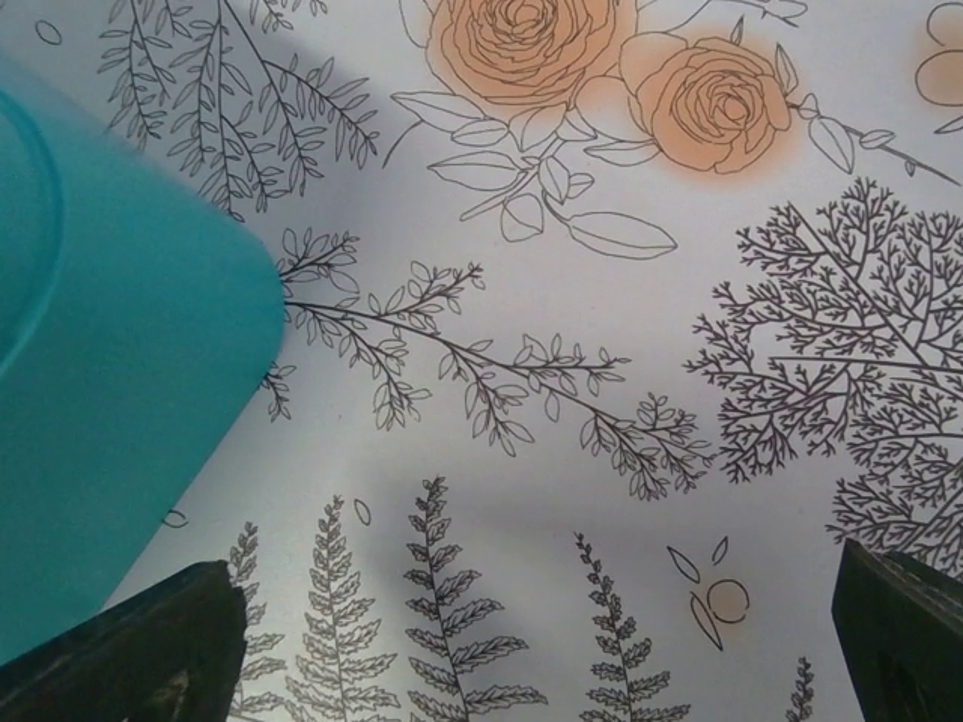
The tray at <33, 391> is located 73mm from the end effector's fingertips.
